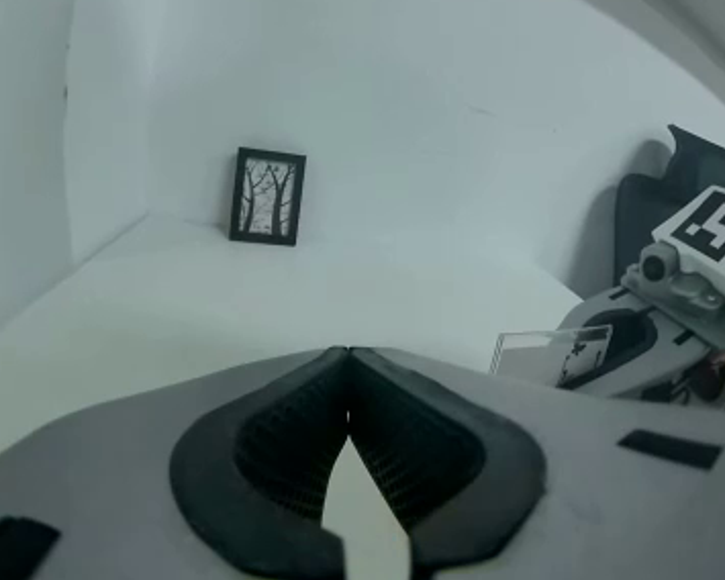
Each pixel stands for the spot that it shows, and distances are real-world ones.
Estimate the distance that separates the point at (466, 340) and the point at (472, 317).
Answer:
5.6 cm.
Could you estimate how far the point at (472, 317) is from the camera?
Answer:
43.9 cm.
Verify: the point at (333, 80) has smaller depth from the camera than the point at (313, 372).
Answer:
No.
How far does the point at (186, 190) lie from the point of view of this shot?
Answer:
46.5 cm.
whats closer to the camera the point at (293, 397) or the point at (256, 1)
Answer:
The point at (293, 397).
camera to the point at (466, 340) distance pls
Answer:
39.5 cm.
The point at (333, 80) is how far from the point at (256, 1)?
Answer:
18.4 cm.
how far the point at (186, 190) from the point at (293, 397)
Answer:
51.0 cm.
